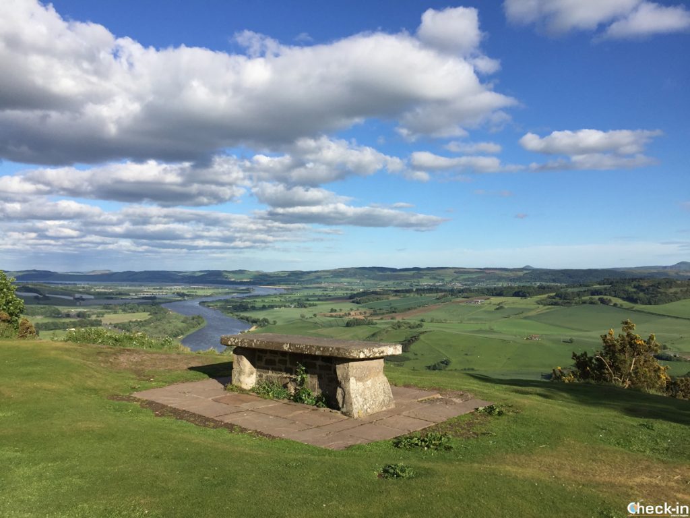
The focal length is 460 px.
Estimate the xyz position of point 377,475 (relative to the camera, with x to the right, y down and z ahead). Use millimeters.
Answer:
(424, 2859, 6125)

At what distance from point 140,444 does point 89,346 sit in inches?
439

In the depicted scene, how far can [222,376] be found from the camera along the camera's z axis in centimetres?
1413

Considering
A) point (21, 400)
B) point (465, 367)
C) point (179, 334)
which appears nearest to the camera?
point (21, 400)

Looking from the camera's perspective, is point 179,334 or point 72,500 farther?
point 179,334

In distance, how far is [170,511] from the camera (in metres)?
4.84

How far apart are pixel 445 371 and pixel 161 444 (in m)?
13.3

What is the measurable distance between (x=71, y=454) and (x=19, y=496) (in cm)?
143

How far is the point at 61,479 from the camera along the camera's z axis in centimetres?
566

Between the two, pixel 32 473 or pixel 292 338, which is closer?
pixel 32 473

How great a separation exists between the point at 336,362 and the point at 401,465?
4.18m

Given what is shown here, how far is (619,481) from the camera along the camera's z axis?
20.6 ft

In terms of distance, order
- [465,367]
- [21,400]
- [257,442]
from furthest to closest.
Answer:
[465,367] → [21,400] → [257,442]

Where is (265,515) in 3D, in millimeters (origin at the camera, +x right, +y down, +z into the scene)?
(-818, 2628, 4742)

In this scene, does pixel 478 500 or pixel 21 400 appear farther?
pixel 21 400

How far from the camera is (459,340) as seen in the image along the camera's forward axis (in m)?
60.4

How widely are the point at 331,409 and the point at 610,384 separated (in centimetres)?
1085

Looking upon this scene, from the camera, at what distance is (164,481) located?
565 centimetres

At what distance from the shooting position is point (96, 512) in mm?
4797

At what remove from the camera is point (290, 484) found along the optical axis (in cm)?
562

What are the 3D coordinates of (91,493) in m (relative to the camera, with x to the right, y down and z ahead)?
(-2.88, 2.66, 5.25)

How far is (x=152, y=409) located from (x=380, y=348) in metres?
5.16

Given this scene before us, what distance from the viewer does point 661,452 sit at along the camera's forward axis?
7852 mm
